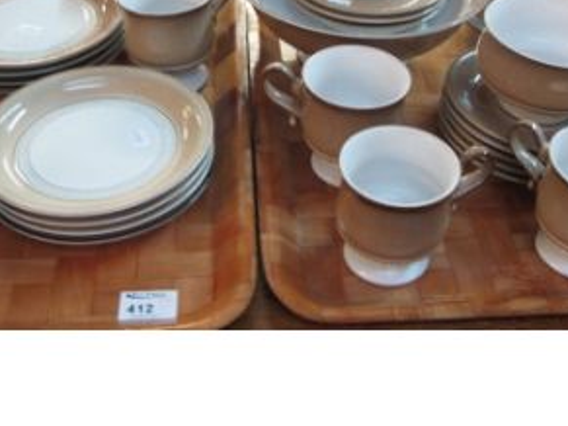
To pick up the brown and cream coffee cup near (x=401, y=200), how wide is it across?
0.105m
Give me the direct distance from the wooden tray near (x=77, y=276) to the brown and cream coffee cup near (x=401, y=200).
0.223m
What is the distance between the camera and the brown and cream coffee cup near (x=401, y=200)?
0.763m
